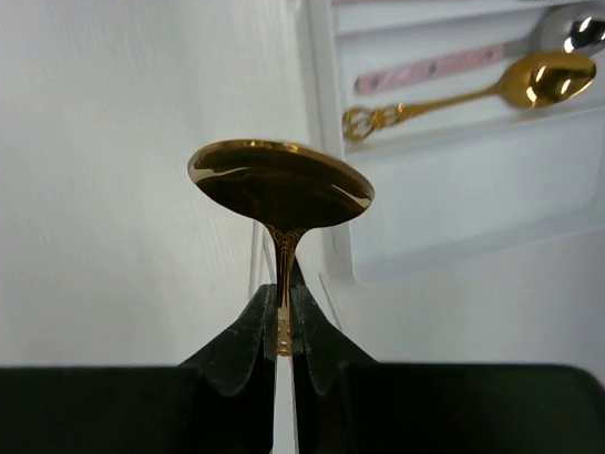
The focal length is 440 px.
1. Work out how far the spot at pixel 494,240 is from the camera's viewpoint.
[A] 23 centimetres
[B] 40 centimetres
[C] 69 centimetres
B
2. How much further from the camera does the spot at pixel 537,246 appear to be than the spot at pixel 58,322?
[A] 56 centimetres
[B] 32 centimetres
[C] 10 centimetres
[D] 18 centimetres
C
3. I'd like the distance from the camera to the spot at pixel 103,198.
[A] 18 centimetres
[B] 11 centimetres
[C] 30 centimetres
C
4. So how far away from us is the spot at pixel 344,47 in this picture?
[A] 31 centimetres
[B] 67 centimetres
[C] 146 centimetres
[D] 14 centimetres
A
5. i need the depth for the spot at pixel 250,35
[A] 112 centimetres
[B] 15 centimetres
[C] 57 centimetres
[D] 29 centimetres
D
